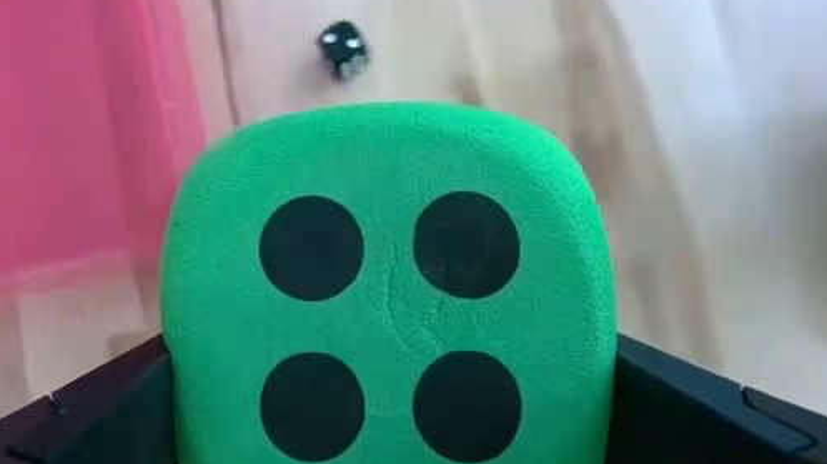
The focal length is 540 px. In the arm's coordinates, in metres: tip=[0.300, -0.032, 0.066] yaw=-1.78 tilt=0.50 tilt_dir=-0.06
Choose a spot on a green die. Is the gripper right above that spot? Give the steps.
Green die: at (388, 300)
Spot straight below the gripper: (391, 355)
Gap right in the image ≈ -0.001 m
Gap up in the image ≈ 0.009 m
Image right, in the arm's axes = (cos(yaw), sin(yaw)) = (cos(-1.78), sin(-1.78)) = (-0.208, -0.978)
Image up, in the arm's axes = (-sin(yaw), cos(yaw)) = (0.978, -0.208)
Move = gap right · image right + gap up · image up = -0.001 · (-0.208, -0.978) + 0.009 · (0.978, -0.208) = (0.009, -0.001) m
New position = tip + move = (0.300, -0.032) + (0.009, -0.001) = (0.309, -0.033) m
Distance to move = √(0.009² + (-0.001)²) = 0.009 m
Lined up (within 0.02 m)? 0.009 < 0.02, so yes
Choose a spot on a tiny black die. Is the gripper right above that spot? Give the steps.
Tiny black die: at (345, 50)
Spot straight below the gripper: (391, 355)
Gap right in the image ≈ -0.014 m
Gap up in the image ≈ 0.098 m
Image right, in the arm's axes = (cos(yaw), sin(yaw)) = (cos(-1.78), sin(-1.78)) = (-0.208, -0.978)
Image up, in the arm's axes = (-sin(yaw), cos(yaw)) = (0.978, -0.208)
Move = gap right · image right + gap up · image up = -0.014 · (-0.208, -0.978) + 0.098 · (0.978, -0.208) = (0.099, -0.007) m
New position = tip + move = (0.300, -0.032) + (0.099, -0.007) = (0.399, -0.039) m
Distance to move = √(0.099² + (-0.007)²) = 0.099 m
Lined up (within 0.02 m)? 0.099 ≥ 0.02, so no
